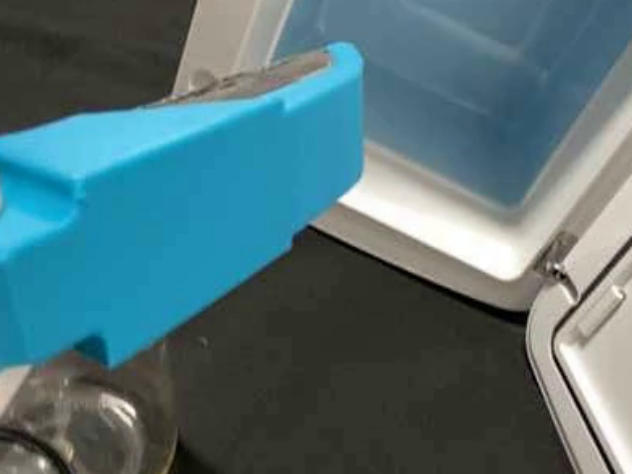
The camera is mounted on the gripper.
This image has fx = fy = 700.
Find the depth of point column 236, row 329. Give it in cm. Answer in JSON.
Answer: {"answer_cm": 37.3}
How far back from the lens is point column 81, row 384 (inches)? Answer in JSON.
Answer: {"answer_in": 12.3}
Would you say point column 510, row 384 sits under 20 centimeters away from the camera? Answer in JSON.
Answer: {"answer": false}
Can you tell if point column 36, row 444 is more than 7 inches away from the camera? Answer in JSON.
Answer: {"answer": true}
